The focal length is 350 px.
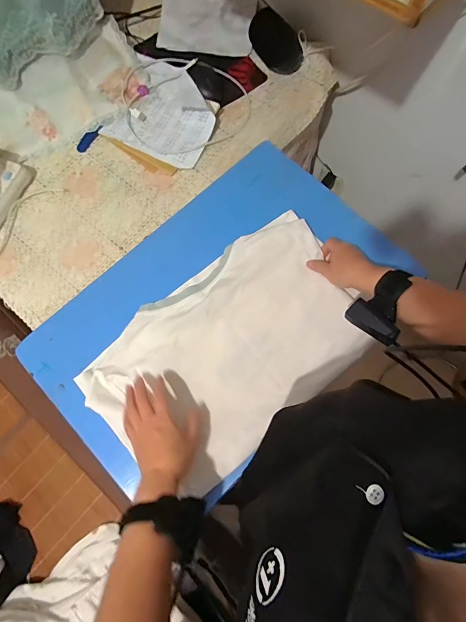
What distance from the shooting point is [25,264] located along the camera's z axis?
2.114ft

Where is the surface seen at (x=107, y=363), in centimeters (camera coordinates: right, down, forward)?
(-19.8, 8.3, 55.2)

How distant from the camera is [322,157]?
103.3 cm

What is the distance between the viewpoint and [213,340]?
22.21 inches

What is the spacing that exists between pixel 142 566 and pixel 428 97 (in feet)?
2.960

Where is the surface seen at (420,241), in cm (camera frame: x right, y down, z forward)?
(54.4, -20.3, 101.3)

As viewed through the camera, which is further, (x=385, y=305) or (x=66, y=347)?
(x=66, y=347)

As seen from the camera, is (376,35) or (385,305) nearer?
(385,305)

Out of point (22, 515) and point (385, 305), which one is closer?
point (385, 305)

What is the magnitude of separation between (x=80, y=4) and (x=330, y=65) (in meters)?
0.508

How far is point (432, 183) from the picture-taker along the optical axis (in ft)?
2.732

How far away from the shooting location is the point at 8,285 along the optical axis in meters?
0.636

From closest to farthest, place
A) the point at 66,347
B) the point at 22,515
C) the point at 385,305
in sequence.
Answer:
the point at 385,305 → the point at 66,347 → the point at 22,515

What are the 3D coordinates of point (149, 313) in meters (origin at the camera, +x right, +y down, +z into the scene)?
(-0.137, 0.004, 0.578)

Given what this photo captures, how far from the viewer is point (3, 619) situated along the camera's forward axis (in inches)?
27.14

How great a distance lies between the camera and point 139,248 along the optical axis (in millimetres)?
659

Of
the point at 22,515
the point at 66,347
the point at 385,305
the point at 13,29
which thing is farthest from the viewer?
the point at 22,515

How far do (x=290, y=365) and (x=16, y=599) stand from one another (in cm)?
78.2

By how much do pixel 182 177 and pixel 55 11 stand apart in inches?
14.45

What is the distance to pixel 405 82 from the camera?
0.693m

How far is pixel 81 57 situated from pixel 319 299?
2.341 ft

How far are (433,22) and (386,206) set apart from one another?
476 mm

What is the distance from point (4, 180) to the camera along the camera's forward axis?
0.652 metres
